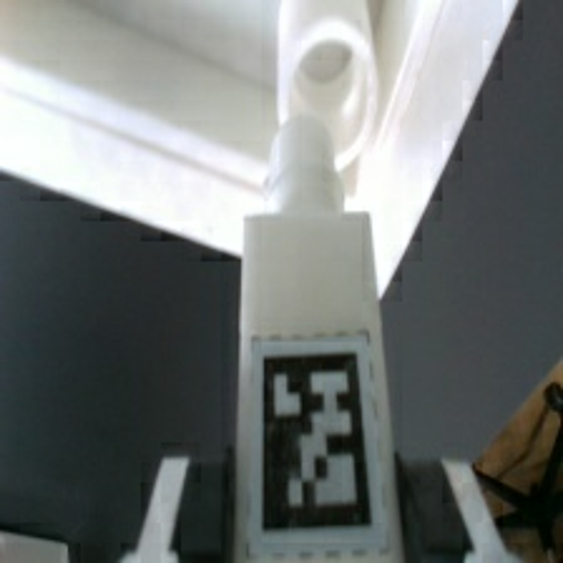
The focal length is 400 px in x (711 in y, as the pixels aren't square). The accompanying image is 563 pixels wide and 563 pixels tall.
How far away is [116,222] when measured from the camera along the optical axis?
0.624ft

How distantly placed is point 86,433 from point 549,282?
0.291 meters

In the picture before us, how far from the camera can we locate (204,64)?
0.152 m

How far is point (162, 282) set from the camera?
210 mm

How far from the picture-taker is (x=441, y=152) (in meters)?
0.140

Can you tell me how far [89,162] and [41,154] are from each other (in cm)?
1.6

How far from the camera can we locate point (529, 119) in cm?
17.0

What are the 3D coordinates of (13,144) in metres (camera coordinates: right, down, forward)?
(-0.094, -0.026, 0.137)

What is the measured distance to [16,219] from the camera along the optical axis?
0.619 feet

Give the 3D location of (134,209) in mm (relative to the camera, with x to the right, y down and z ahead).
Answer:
(-57, -14, 150)

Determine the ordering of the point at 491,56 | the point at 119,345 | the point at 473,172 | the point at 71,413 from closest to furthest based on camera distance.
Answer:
the point at 491,56, the point at 473,172, the point at 119,345, the point at 71,413

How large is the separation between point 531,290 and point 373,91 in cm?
14.4

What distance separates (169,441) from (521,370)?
0.767ft

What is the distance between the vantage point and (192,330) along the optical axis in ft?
0.745

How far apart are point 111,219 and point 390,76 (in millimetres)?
133

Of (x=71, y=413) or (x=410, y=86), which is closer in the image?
(x=410, y=86)

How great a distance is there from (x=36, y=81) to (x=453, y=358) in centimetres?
22.5

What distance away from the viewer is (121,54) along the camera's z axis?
14.0cm

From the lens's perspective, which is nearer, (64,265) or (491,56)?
(491,56)

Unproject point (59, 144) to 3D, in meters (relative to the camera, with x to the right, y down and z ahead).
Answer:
(-0.078, -0.026, 0.138)

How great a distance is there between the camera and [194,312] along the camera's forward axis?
220 mm

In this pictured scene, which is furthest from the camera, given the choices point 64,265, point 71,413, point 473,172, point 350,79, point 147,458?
point 147,458

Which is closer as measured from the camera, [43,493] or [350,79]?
[350,79]
